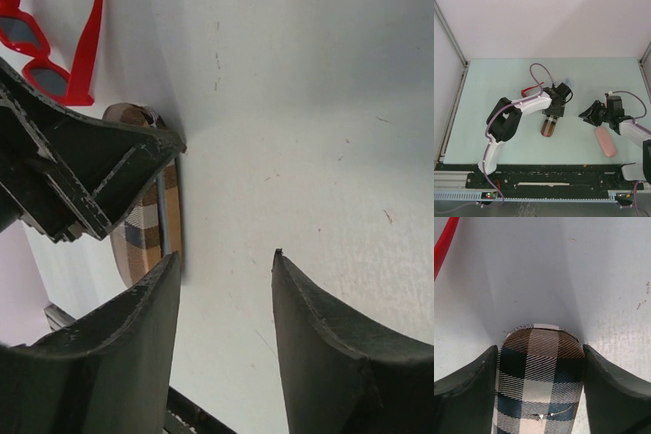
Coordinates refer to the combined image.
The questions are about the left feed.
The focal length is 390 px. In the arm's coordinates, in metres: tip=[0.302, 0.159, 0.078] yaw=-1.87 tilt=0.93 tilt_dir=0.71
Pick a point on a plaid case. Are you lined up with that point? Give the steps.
Plaid case: at (155, 226)
Going straight down, the gripper lands at: (331, 211)
Error right in the image ≈ -0.120 m
Error up in the image ≈ -0.044 m
Image right, in the arm's axes = (cos(yaw), sin(yaw)) = (cos(-1.87), sin(-1.87)) = (-0.295, -0.956)
Image up, in the arm's axes = (-sin(yaw), cos(yaw)) = (0.956, -0.295)
Move = error right · image right + error up · image up = -0.120 · (-0.295, -0.956) + (-0.044) · (0.956, -0.295) = (-0.007, 0.128) m
New position = tip + move = (0.302, 0.159) + (-0.007, 0.128) = (0.295, 0.287) m
Distance to move = √((-0.007)² + 0.128²) = 0.128 m
Lined up (within 0.02 m)? 0.128 ≥ 0.02, so no
